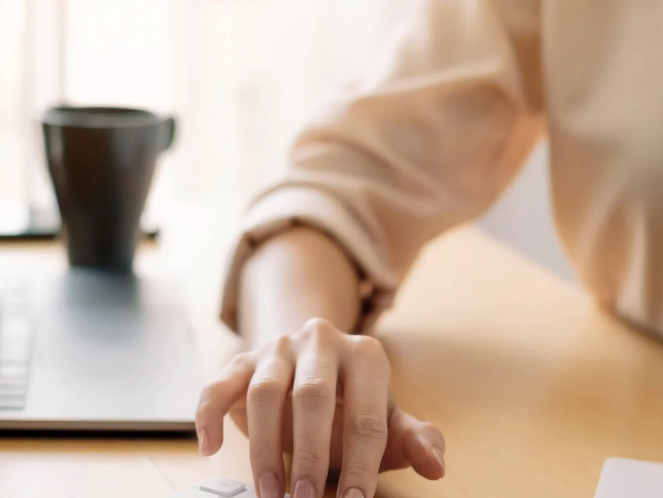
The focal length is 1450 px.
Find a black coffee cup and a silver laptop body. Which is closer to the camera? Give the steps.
Black coffee cup: at (104, 177), depth ≈ 97.3 cm
Silver laptop body: at (6, 351), depth ≈ 80.9 cm
Depths: 80.9 < 97.3
Closer to the camera: silver laptop body
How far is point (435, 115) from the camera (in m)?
0.916
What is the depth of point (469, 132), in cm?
93.9
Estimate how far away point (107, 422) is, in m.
0.729
